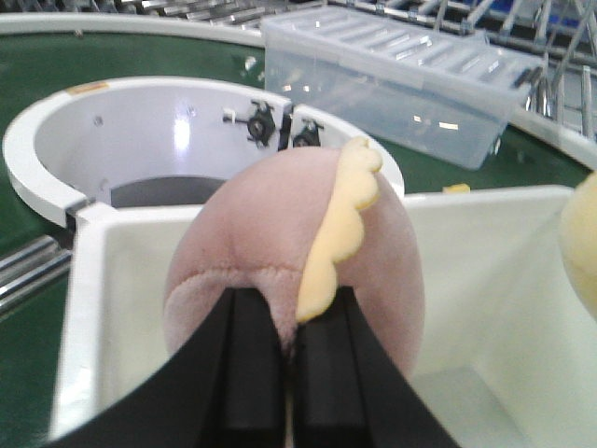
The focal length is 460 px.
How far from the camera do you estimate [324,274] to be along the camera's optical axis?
0.100 metres

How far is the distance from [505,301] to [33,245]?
537 mm

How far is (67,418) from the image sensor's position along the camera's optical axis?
17.2 cm

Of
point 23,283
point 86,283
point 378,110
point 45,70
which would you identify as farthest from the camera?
point 45,70

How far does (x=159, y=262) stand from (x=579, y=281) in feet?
0.780

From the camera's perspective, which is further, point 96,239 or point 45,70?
point 45,70

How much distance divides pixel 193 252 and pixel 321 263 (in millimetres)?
39

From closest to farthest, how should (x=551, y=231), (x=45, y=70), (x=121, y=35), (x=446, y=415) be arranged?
(x=551, y=231) < (x=446, y=415) < (x=45, y=70) < (x=121, y=35)

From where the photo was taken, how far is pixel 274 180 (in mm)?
125

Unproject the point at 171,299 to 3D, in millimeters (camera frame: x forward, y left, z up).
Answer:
(127, 31, -26)

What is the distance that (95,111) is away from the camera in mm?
904

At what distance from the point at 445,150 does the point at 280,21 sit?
0.464 m

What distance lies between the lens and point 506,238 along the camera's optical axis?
0.390 meters

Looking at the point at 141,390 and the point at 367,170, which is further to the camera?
the point at 367,170

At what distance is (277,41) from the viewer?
1038 mm

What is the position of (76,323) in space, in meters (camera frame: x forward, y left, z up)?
(0.208, 0.093, -0.054)

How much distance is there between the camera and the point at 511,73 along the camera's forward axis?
0.932m

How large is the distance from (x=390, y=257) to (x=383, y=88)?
0.873 meters

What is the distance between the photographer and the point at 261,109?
99.8 cm

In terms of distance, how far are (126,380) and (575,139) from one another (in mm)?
1080

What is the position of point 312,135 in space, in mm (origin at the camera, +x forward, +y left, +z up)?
(959, -57, 142)

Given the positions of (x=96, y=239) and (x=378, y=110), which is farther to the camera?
(x=378, y=110)

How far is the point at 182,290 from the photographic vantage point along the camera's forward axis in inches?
4.75
